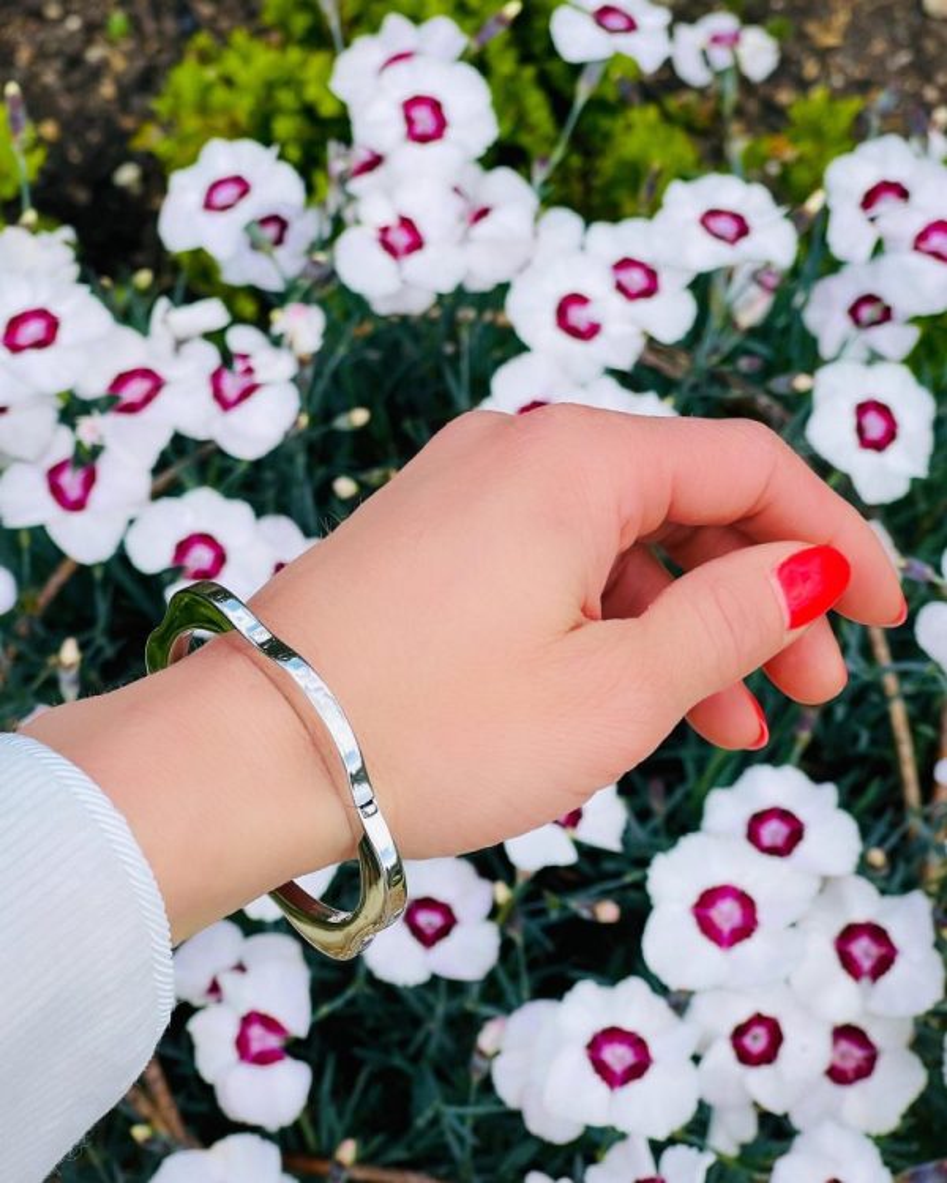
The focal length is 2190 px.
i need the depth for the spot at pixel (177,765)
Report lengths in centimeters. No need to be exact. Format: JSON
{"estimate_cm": 35}
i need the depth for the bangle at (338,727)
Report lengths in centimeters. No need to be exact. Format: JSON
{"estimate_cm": 35}
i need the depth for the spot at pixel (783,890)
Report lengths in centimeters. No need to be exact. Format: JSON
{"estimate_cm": 45}
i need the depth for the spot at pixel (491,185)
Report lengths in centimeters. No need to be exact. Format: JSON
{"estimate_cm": 53}
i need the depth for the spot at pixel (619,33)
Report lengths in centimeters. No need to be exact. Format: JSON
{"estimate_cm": 53}
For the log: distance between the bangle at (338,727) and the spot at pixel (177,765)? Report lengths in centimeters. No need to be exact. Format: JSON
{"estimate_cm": 3}
